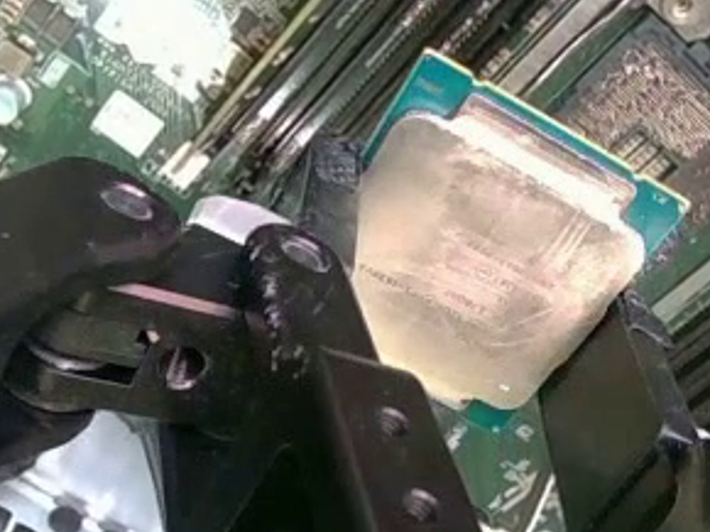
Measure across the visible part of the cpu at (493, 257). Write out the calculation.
Real size ≈ 4.2 cm
Endpoints: (360, 178), (598, 320)
Size in the image = √((598 - 360)² + (320 - 178)²) = 277 px
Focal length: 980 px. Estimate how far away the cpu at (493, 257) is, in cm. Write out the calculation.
Depth = focal length × real size / size in the image = 980 × 4.2 / 277 = 14.9 cm
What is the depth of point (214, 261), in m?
0.113
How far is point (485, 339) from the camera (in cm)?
15.2
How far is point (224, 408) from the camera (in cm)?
10.8
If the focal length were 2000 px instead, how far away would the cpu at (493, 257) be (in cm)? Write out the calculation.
Depth = focal length × real size / size in the image = 2000 × 4.2 / 277 = 30.3 cm
